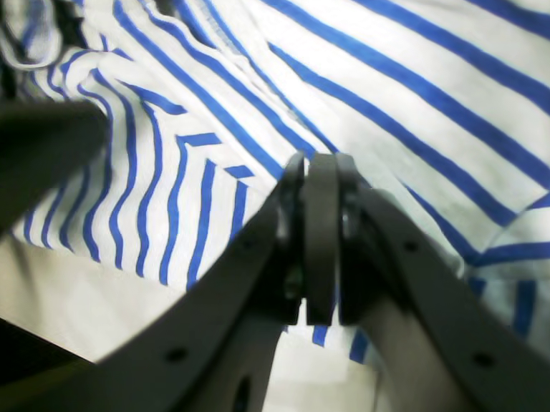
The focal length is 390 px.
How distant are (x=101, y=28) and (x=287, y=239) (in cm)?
17.5

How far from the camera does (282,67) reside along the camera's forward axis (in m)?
0.166

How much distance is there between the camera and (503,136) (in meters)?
0.124

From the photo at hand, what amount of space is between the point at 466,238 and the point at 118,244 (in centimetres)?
18.8

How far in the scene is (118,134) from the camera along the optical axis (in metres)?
0.227

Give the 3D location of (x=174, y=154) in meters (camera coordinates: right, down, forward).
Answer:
(-0.050, -0.026, 0.210)

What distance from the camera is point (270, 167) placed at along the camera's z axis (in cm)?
17.5

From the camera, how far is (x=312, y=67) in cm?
15.9

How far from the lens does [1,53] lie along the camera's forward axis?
0.838 ft

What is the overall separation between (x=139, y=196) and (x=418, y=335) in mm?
190

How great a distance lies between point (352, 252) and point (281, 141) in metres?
0.089

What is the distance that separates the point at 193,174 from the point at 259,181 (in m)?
0.040

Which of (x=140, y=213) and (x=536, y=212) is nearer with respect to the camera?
(x=536, y=212)

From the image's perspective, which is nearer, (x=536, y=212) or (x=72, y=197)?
(x=536, y=212)

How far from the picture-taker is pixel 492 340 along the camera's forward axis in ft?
0.187

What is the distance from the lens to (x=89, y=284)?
0.256 meters

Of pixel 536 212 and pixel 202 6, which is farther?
pixel 202 6

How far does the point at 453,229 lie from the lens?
138mm

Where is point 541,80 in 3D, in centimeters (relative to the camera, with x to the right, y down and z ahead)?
(8.5, -4.0, 11.6)

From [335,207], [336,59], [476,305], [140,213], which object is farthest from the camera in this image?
[140,213]

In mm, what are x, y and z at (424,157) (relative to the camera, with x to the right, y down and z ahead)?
(56, -18, 141)

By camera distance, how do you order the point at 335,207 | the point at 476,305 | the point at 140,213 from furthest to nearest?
the point at 140,213 → the point at 335,207 → the point at 476,305
